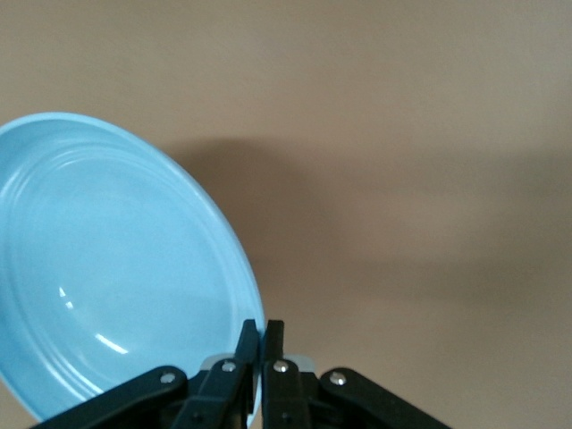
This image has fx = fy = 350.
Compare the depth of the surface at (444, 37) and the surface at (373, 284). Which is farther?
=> the surface at (373, 284)
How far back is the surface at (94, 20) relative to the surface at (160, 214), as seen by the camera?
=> around 96 mm
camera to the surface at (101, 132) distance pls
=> around 132 mm
